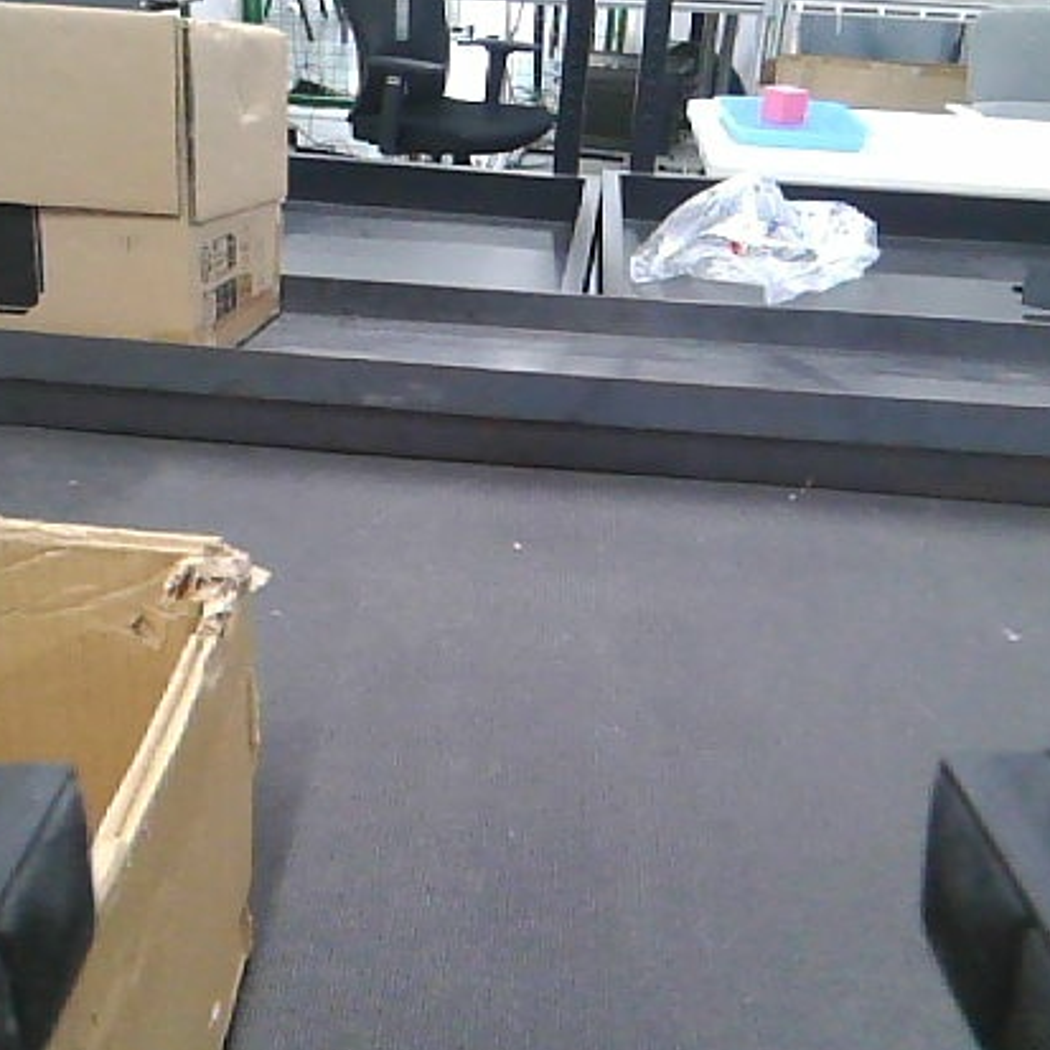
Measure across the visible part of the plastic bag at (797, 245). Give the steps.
Physical size ~ 27.8 cm
Opposite edges: (666, 223), (876, 259)
Size in pixels = sqrt((876 - 666)**2 + (259 - 223)**2) = 213 px
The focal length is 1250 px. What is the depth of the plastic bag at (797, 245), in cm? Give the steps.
Distance = focal length * physical size / size in pixels = 1250 * 27.8 / 213 = 163.1 cm
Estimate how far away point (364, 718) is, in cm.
65.9
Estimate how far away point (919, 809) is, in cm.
61.7
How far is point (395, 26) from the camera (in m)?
3.422
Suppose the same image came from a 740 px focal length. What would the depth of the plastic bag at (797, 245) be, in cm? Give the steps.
Distance = focal length * physical size / size in pixels = 740 * 27.8 / 213 = 96.6 cm
